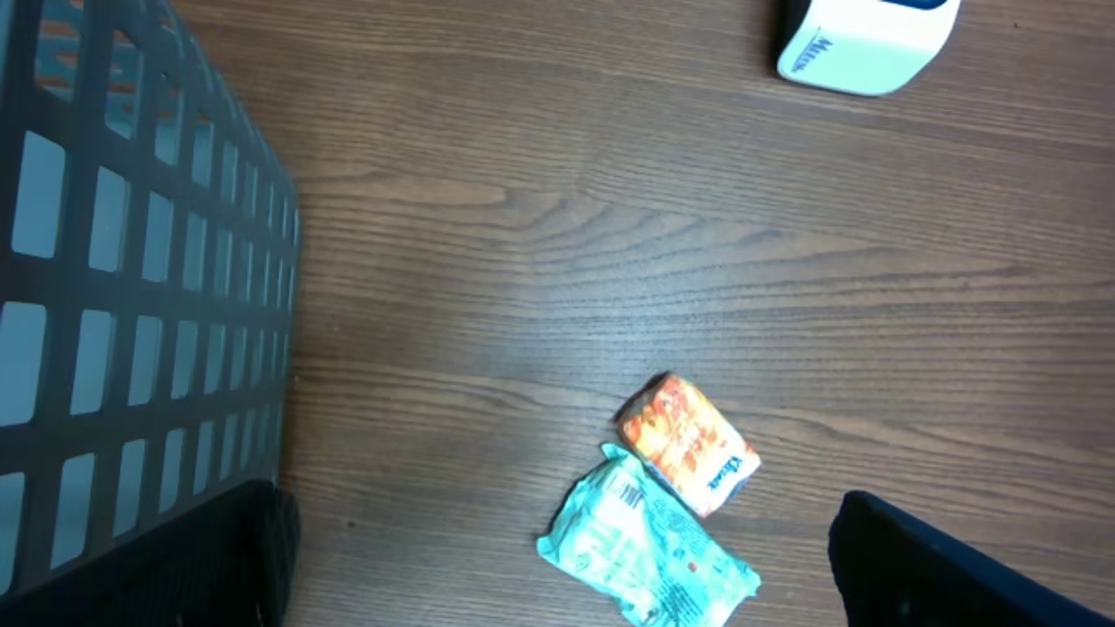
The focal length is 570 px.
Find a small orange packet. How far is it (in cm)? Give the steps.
Location: (687, 443)
Edge pixels: (642, 395), (735, 491)
Apparent size = √((735 − 642)² + (491 − 395)²) = 134 px
Actual size ≈ 8.1 cm
Depth = focal length × actual size ÷ apparent size = 570 × 8.1 ÷ 134 = 34.5 cm
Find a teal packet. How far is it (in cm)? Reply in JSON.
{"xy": [629, 542], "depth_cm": 33.6}
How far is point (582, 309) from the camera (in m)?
0.367
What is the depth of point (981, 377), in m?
0.388
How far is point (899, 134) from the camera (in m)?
0.396
